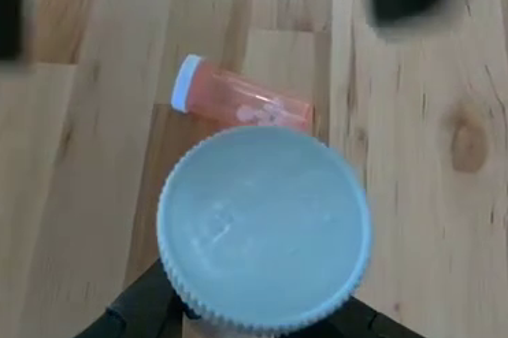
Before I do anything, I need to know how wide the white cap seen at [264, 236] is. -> 1.2 inches
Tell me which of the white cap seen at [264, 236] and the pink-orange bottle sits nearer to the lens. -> the white cap
